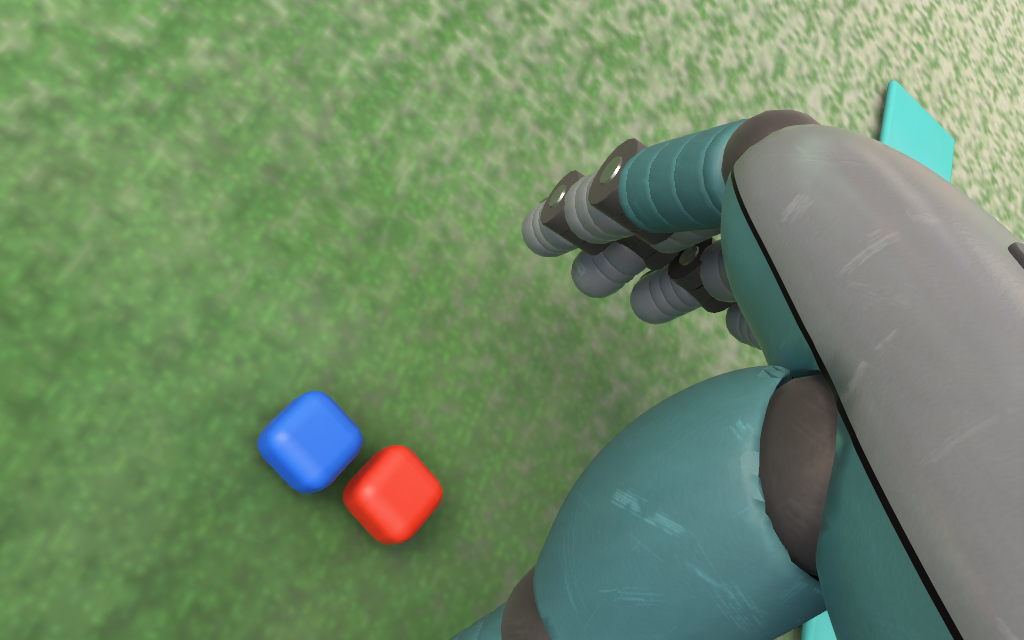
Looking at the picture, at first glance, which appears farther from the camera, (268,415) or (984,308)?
(268,415)

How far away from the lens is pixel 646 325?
0.305 metres

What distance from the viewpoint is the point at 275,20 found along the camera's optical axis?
0.256m

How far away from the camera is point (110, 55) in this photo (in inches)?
8.90

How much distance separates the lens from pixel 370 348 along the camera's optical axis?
244 mm

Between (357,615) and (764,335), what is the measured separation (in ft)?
0.482

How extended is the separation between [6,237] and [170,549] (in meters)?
0.078

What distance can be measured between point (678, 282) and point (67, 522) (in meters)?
0.145

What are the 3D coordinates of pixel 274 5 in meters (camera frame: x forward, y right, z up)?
(0.257, -0.067, 0.089)

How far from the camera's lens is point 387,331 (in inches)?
9.78

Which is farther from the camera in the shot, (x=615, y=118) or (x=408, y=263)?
(x=615, y=118)

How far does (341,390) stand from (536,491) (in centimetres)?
6.5

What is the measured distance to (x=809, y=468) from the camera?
9.3 cm

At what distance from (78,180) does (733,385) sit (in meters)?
0.173

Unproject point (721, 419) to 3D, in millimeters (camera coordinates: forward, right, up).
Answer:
(99, 23, -11)

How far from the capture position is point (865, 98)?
16.85 inches

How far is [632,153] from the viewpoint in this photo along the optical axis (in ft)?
0.583

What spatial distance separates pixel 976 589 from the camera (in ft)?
0.239

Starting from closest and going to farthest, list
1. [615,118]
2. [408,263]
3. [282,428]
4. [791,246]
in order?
[791,246], [282,428], [408,263], [615,118]

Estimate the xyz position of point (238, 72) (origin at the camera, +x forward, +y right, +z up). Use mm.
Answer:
(245, -73, 66)

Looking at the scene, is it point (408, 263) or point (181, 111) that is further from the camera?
point (408, 263)

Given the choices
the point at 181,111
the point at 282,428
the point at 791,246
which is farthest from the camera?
the point at 181,111

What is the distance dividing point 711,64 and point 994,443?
12.28 inches
